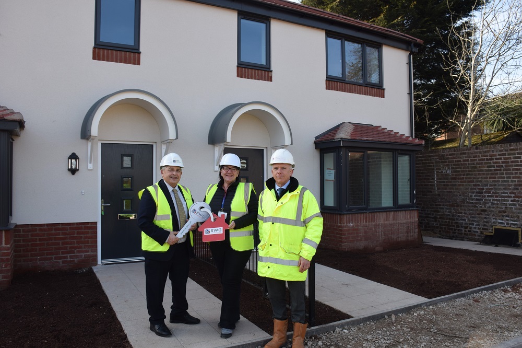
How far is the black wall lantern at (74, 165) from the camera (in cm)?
682.8
